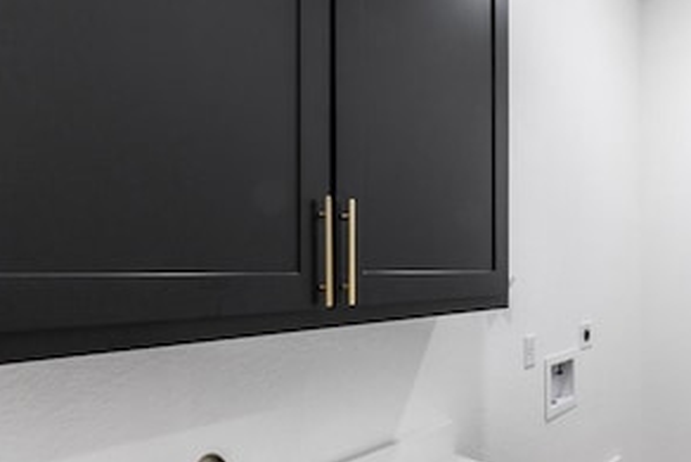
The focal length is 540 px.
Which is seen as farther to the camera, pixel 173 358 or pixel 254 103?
pixel 173 358

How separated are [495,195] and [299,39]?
624mm

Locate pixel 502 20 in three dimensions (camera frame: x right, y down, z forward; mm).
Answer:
(422, -546, 1390)

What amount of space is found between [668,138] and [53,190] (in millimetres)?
2580

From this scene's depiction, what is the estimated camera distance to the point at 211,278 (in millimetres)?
878

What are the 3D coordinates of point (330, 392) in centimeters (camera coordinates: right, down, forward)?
(-2, 39, 135)

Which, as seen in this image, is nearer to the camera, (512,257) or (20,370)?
(20,370)

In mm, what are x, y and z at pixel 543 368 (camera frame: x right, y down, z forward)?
(754, 526, 1905)

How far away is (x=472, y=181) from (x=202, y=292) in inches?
27.0

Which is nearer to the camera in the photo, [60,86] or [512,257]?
[60,86]

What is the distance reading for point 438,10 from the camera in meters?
1.22

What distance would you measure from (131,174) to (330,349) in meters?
0.68

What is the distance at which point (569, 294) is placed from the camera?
204 cm

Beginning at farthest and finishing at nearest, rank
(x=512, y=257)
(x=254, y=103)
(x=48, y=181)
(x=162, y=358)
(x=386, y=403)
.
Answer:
1. (x=512, y=257)
2. (x=386, y=403)
3. (x=162, y=358)
4. (x=254, y=103)
5. (x=48, y=181)

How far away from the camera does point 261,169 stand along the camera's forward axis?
94 centimetres

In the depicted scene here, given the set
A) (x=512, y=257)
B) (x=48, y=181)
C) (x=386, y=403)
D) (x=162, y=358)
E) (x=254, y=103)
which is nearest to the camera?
(x=48, y=181)

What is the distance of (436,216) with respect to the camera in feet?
3.91

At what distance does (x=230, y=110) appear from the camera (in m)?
0.92

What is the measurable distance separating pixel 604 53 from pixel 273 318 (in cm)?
211

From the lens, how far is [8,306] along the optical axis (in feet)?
2.43

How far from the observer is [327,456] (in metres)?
1.34

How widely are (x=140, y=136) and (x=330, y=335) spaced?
0.67m

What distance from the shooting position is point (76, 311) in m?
0.78
